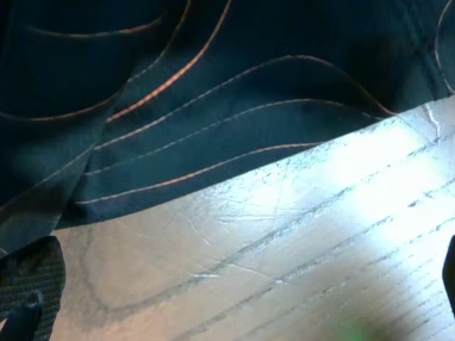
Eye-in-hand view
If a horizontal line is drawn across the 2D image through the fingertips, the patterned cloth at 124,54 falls above it.
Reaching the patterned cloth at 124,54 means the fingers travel 2.6 centimetres left, 5.1 centimetres up and 0.7 centimetres forward.
